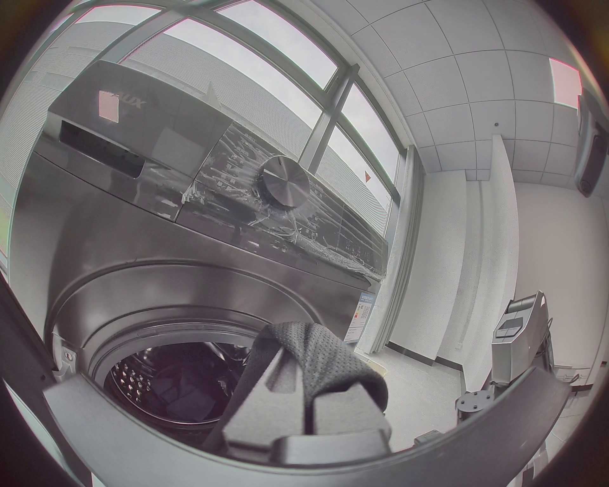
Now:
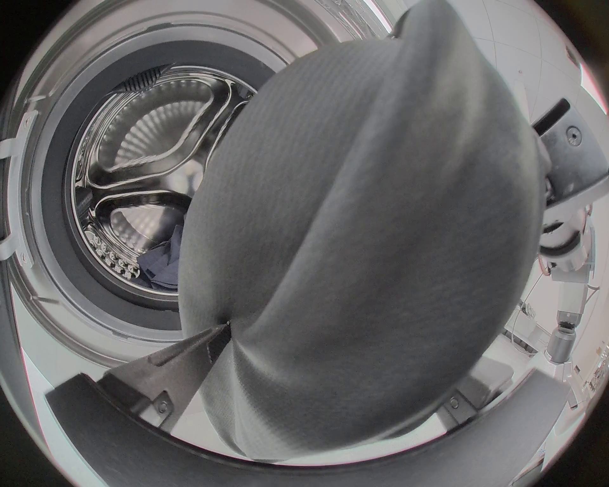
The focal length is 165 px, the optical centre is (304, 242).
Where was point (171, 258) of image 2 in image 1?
[180, 395]
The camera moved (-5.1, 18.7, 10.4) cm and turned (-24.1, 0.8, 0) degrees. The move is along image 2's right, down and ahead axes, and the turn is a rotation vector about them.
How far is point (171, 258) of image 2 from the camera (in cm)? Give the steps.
Match in image 1: (180, 395)
Lens distortion: too large to triangulate
Estimated depth ≈ 22.7 cm
